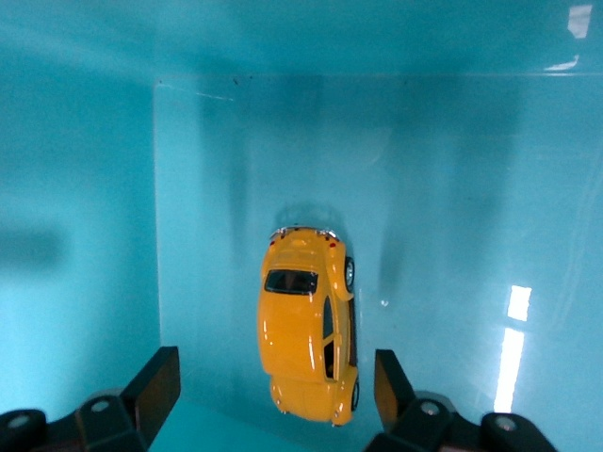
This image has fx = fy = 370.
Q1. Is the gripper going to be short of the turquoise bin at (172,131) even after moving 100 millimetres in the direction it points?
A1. no

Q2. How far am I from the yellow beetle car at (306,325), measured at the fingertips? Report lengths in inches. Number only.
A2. 0.8

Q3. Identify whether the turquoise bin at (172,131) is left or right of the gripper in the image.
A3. left

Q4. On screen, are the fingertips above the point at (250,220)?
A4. no

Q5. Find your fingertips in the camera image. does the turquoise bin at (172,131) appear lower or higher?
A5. higher

